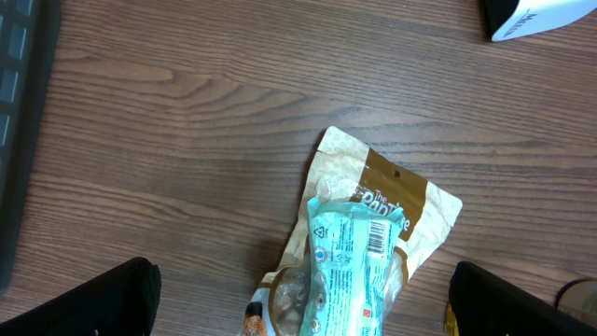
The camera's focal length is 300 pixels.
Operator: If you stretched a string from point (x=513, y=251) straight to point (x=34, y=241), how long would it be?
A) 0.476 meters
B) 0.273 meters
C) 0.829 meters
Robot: A
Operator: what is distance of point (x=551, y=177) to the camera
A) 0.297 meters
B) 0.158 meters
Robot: A
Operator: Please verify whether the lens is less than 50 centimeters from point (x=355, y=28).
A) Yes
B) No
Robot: A
